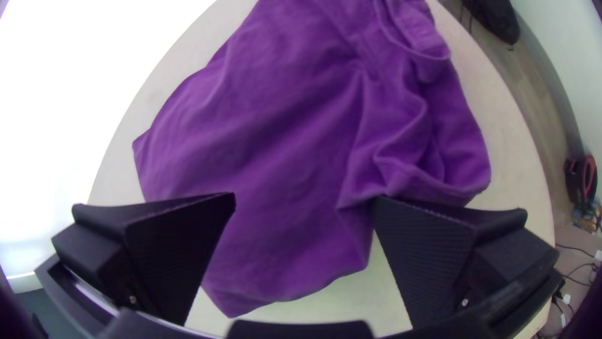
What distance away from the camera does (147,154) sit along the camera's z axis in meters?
0.16

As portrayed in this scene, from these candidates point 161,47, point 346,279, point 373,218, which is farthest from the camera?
point 161,47

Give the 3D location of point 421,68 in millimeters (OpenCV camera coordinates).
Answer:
(68, -43, 104)

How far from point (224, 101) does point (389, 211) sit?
112 mm

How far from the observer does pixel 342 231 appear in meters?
0.12

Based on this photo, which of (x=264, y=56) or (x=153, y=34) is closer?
(x=264, y=56)

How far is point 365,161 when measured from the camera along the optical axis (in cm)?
10.4

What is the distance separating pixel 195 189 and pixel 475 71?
0.24 meters

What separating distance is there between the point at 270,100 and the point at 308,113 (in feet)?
0.08

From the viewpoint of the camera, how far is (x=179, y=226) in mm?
60

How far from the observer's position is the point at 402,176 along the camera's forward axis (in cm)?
8.6

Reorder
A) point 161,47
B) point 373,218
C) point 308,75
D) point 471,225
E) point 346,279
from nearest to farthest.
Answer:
point 471,225 < point 373,218 < point 308,75 < point 346,279 < point 161,47

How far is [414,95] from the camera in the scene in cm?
10.1

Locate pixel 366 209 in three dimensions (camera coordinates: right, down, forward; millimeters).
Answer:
(35, 35, 108)

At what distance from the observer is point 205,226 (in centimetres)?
7.6

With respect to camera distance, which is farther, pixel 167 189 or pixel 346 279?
pixel 346 279

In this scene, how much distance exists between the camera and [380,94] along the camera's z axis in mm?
112

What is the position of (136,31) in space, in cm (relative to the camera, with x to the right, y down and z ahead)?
(-24.5, -16.7, 21.5)

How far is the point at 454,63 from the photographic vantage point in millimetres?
140

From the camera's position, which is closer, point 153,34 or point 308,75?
point 308,75

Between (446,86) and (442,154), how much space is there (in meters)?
0.04

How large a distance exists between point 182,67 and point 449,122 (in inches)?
10.22

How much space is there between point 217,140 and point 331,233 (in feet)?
0.29
